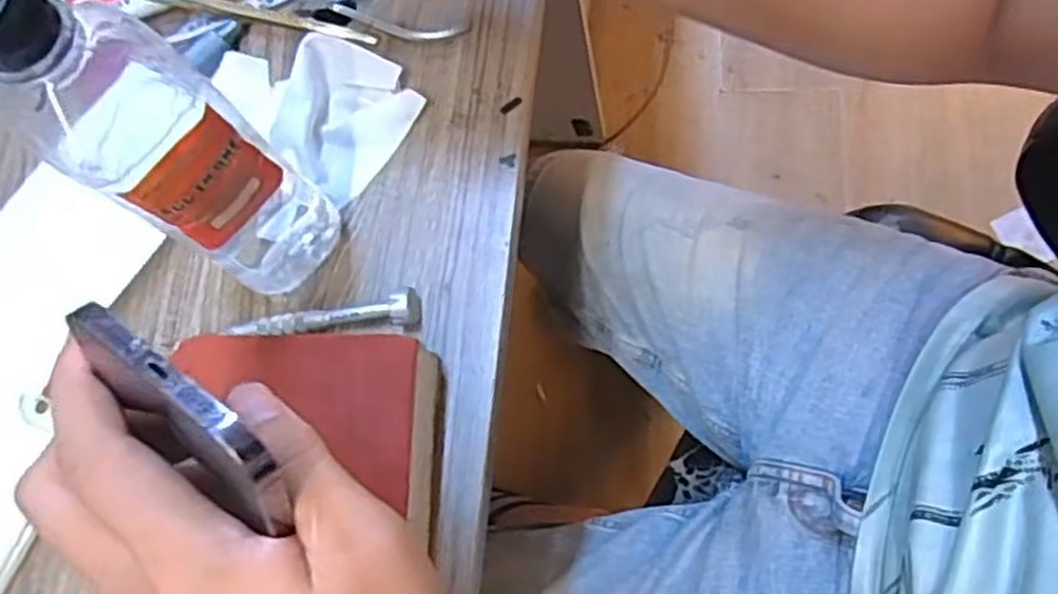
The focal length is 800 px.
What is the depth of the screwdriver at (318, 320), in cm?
39.6
